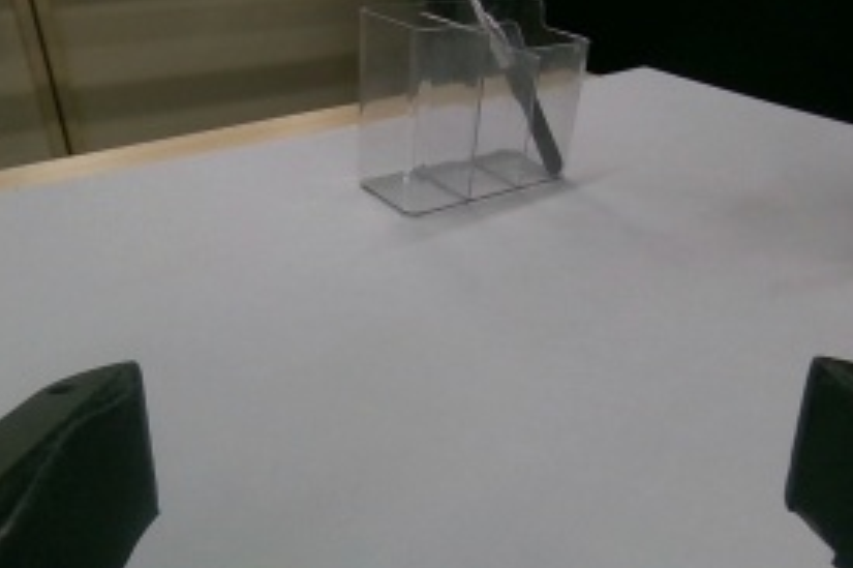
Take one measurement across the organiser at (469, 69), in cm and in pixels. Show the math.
Physical size ≈ 13.0 cm
Edges: (360, 110), (577, 97)
Size in pixels = √((577 - 360)² + (110 - 97)²) = 217 px
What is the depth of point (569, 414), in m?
0.253
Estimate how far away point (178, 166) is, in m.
0.425
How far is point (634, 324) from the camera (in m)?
0.305
